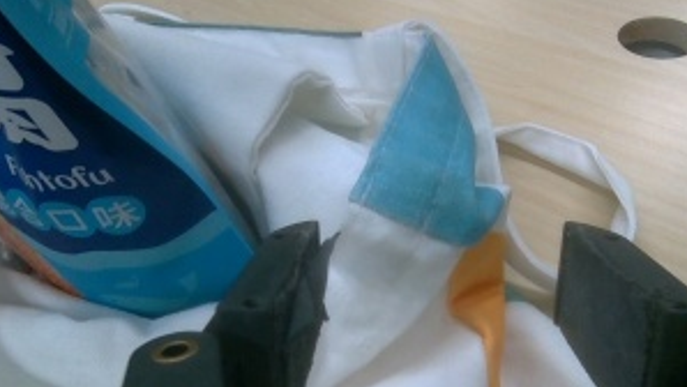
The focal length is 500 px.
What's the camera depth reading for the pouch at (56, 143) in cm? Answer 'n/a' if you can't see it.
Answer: 13.5 cm.
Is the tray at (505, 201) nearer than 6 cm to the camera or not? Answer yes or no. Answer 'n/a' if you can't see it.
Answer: n/a
